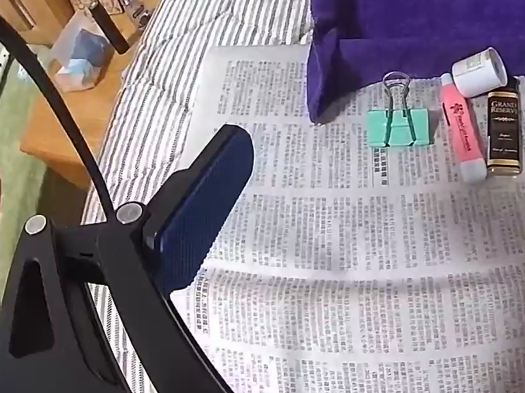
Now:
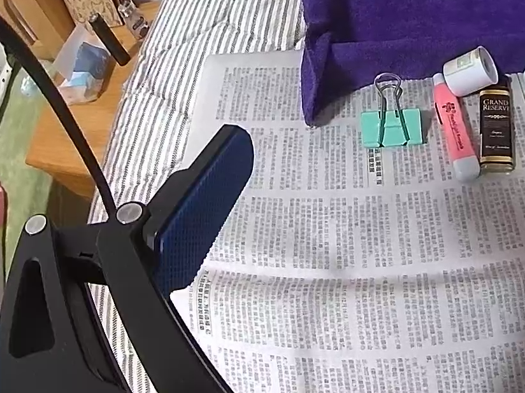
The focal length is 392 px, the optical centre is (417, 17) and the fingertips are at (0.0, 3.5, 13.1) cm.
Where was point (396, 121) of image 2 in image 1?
[403, 121]
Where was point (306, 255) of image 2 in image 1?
[308, 255]
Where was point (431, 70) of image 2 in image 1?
[439, 70]
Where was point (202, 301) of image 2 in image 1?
[200, 299]
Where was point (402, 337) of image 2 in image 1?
[405, 342]
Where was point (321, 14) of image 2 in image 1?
[328, 9]
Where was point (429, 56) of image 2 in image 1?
[437, 55]
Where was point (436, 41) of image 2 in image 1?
[444, 40]
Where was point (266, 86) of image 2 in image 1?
[270, 80]
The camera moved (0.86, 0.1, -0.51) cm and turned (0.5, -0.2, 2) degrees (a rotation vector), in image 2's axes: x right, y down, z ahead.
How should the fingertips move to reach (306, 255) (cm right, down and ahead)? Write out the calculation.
Same point in image 1: (308, 255)
Lens distortion: too large to triangulate
Depth ~ 20.8 cm
Right of the camera ~ -7.1 cm
Down from the camera ~ 15.1 cm
Offset = (right, down, depth) - fingertips = (-7.1, 15.1, 20.8) - (0.0, 3.5, 13.1) = (-7.1, 11.6, 7.7) cm
Would the fingertips close on that exact spot? no
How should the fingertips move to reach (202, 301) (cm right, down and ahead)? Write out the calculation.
Same point in image 1: (200, 299)
Lens distortion: too large to triangulate
Depth ~ 17.3 cm
Right of the camera ~ -13.8 cm
Down from the camera ~ 18.3 cm
Offset = (right, down, depth) - fingertips = (-13.8, 18.3, 17.3) - (0.0, 3.5, 13.1) = (-13.8, 14.8, 4.2) cm
Would the fingertips close on that exact spot? no
